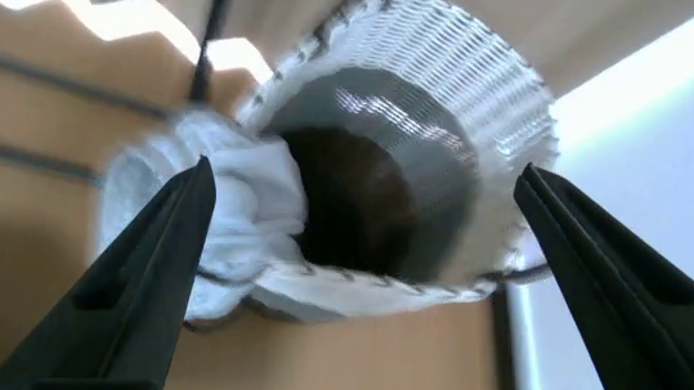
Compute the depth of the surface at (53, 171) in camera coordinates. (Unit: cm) From where the picture was taken, the surface at (53, 171) is about 61.8 cm away.
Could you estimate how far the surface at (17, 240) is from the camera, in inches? The surface at (17, 240) has a depth from the camera of 22.7 in.
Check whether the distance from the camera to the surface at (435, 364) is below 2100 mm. Yep.
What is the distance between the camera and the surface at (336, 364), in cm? Measured from the camera, the surface at (336, 364) is 75.9 cm away.
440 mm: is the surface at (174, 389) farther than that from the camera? Yep.
